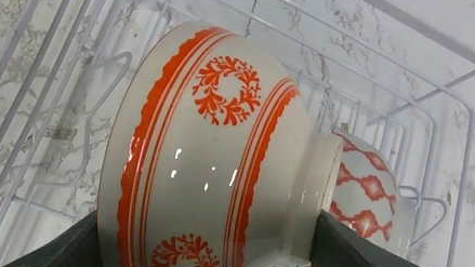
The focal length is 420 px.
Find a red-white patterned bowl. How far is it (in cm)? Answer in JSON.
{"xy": [219, 176], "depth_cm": 12.2}
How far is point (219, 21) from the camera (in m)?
0.353
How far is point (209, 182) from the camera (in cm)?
12.1
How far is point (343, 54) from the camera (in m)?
0.390
